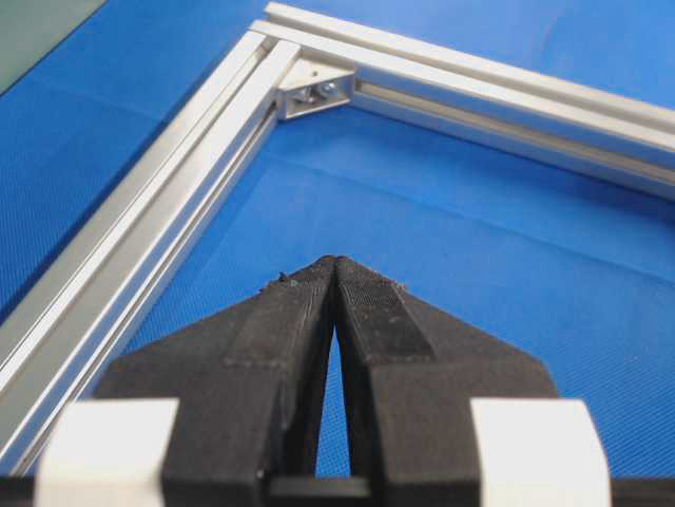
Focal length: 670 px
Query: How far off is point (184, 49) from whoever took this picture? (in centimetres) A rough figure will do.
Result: 38 cm
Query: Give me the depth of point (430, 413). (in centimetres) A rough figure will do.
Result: 7 cm
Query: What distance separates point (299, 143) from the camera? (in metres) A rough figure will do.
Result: 0.33 m
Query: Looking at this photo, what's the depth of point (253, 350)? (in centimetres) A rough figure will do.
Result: 8 cm
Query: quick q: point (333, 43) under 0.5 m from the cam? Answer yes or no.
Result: yes
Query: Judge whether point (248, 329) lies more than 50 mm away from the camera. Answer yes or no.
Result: yes
